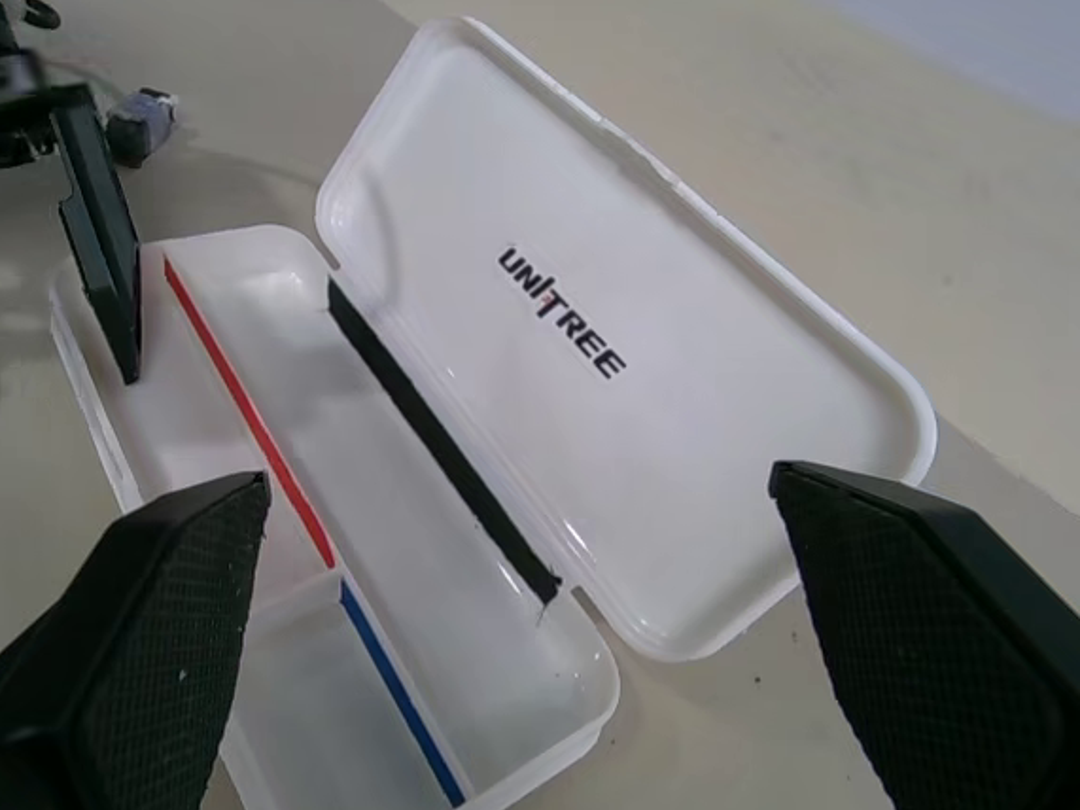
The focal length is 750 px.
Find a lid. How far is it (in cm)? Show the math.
Position in the image: (619, 360)
Edges: (482, 476), (708, 209)
Apparent size = √((708 − 482)² + (476 − 209)²) = 350 px
Real size ≈ 8.9 cm
Depth = focal length × real size ÷ apparent size = 750 × 8.9 ÷ 350 = 19.1 cm
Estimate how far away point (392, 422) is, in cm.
25.2
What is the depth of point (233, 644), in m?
0.090
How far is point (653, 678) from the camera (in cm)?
21.2
